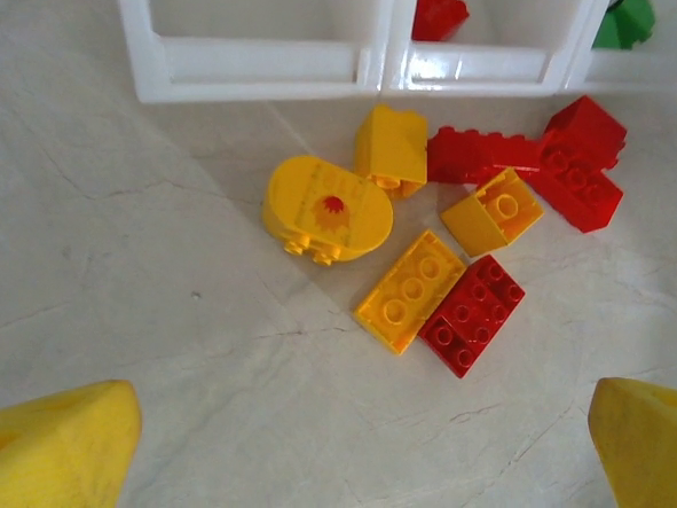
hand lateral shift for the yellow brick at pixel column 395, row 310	right: 1.8 centimetres
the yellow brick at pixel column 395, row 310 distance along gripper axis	12.8 centimetres
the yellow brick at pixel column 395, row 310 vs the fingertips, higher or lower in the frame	higher
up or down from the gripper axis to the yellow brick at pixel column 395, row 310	down
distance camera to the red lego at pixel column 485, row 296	24.0 centimetres
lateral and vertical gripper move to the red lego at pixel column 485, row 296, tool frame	right: 6.6 centimetres, down: 6.3 centimetres
